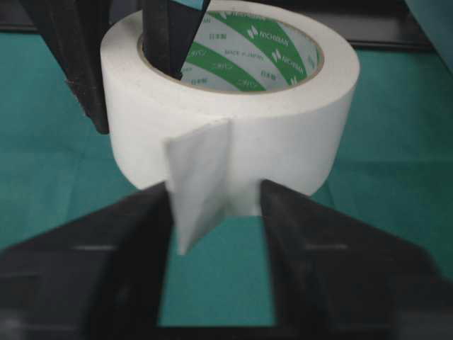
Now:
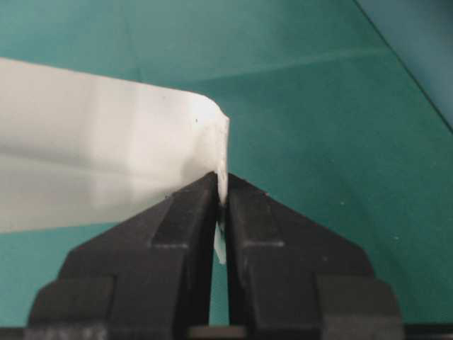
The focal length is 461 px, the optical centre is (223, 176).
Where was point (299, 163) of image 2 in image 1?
out of view
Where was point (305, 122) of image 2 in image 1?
out of view
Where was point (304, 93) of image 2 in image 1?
out of view
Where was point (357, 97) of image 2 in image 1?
out of view
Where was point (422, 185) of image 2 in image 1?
out of view
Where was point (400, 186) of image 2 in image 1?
out of view
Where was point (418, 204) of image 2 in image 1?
out of view
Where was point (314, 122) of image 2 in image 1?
out of view
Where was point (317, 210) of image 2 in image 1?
out of view
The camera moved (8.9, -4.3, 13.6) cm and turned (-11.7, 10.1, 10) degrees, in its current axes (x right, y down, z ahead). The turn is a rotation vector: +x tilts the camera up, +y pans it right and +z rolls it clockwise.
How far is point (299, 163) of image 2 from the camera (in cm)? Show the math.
Match in image 1: out of view, so can't triangulate
Depth ≈ 22.0 cm
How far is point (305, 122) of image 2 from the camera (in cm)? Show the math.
Match in image 1: out of view, so can't triangulate
Depth ≈ 23.3 cm
